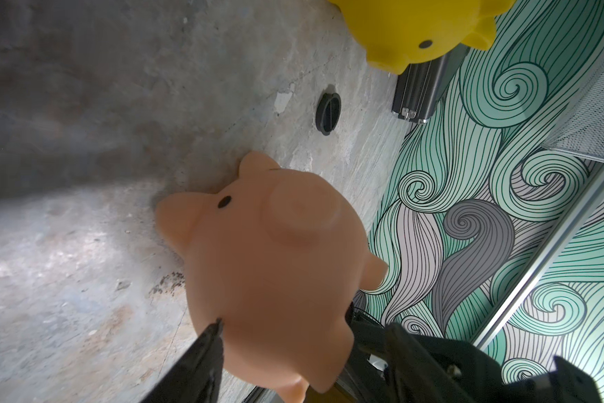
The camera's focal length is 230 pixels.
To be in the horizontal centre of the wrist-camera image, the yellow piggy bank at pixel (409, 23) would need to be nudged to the left.
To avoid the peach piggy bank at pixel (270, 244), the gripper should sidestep right.
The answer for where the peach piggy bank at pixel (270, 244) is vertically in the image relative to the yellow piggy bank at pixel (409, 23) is down.
